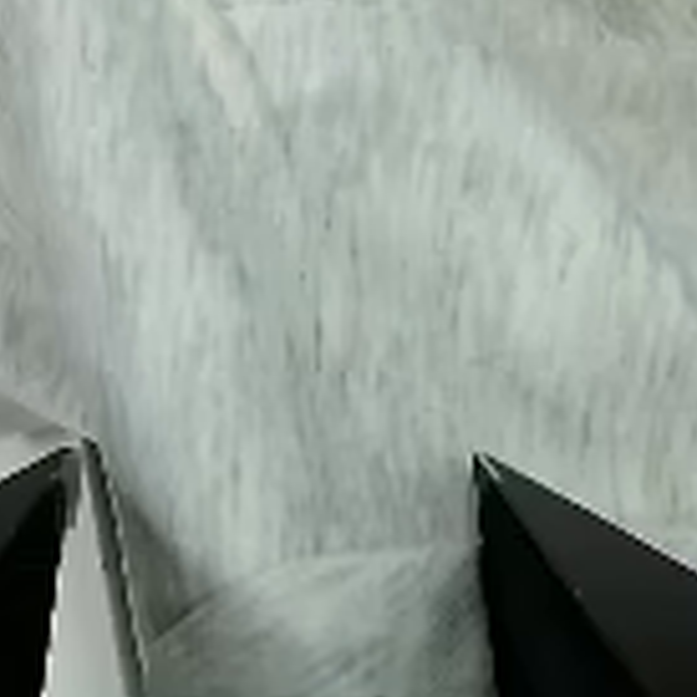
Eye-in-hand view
The camera is separated from point x=633, y=175 by 34.6 cm.
Point x=582, y=94 is at a depth of 36.2 cm.
The 3D distance between point x=618, y=124 and point x=633, y=175 comes to 1.9 cm.
In the real scene, point x=618, y=2 and point x=582, y=94 are separated by 3.3 cm, point to point.
Point x=618, y=124 is at a depth of 35.5 cm.
The camera sees point x=618, y=2 at a depth of 36.9 cm.
